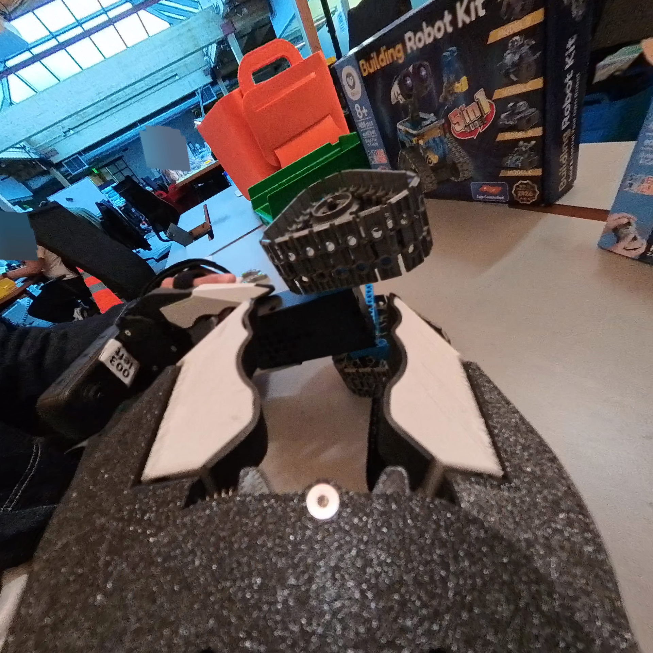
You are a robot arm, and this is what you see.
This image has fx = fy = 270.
the surface at (x=565, y=180) distance from viewpoint = 32 centimeters
camera-to-surface at (x=299, y=65) distance = 63 centimeters
camera proximity the surface at (x=166, y=43) vs the surface at (x=4, y=529) = The surface at (x=4, y=529)
farther target (the surface at (x=78, y=293), the surface at (x=39, y=52)) = The surface at (x=39, y=52)
real distance the surface at (x=565, y=180) to the surface at (x=299, y=65) = 63 centimeters
spatial distance the surface at (x=564, y=273) to the surface at (x=166, y=43) = 730 centimeters
